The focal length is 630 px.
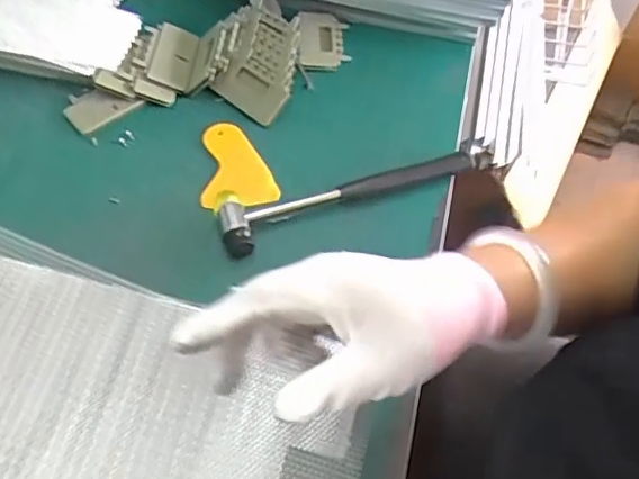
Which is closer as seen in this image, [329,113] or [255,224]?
[255,224]

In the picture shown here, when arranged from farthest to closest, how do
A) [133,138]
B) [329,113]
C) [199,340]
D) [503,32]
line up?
[329,113]
[503,32]
[133,138]
[199,340]

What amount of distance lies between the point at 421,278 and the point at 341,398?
0.267 ft

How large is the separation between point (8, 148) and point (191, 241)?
19.9cm

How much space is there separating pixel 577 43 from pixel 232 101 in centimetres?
65.5

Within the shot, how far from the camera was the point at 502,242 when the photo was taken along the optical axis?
0.381 metres

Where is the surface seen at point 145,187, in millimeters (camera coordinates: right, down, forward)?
(-165, -50, 593)

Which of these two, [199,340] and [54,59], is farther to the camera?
[54,59]

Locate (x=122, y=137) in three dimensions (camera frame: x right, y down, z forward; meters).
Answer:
(-0.195, -0.100, 0.616)

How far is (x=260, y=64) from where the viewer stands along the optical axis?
0.639 metres

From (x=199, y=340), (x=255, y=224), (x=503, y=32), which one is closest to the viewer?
(x=199, y=340)

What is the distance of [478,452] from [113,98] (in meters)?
0.514

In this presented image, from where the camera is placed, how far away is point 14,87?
63.5 centimetres

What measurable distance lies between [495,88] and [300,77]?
32.7 cm

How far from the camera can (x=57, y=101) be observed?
634mm

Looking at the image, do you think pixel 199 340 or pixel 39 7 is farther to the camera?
pixel 39 7

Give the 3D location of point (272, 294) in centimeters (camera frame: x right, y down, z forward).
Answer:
(-2.3, 2.7, 31.0)

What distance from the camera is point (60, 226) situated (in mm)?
615

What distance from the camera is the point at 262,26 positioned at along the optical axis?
66.3cm

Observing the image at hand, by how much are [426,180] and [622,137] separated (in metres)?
0.906

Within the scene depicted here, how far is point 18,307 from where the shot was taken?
20.48 inches

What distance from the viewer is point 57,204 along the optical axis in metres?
0.604

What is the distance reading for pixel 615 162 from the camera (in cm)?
125.0
